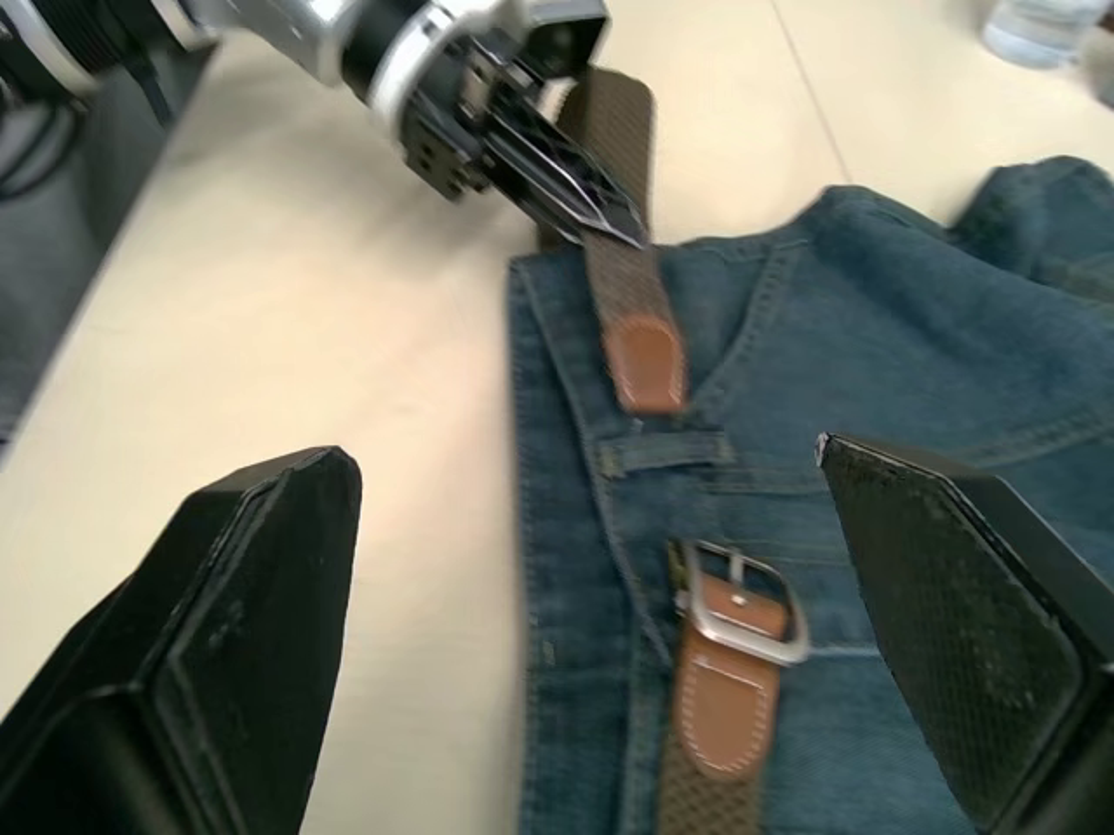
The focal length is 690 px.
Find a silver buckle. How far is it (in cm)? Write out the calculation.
Position in the image: (733, 635)
Endpoints: (685, 582), (807, 626)
Size in the image = sqrt((807 - 685)^2 + (626 - 582)^2) = 130 px
Real size ≈ 4.2 cm
Distance = focal length * real size / size in the image = 690 * 4.2 / 130 = 22.3 cm
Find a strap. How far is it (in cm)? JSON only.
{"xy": [610, 108], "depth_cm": 30.1}
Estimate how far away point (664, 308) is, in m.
0.266
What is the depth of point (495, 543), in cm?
25.7
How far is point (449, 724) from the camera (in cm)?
22.1
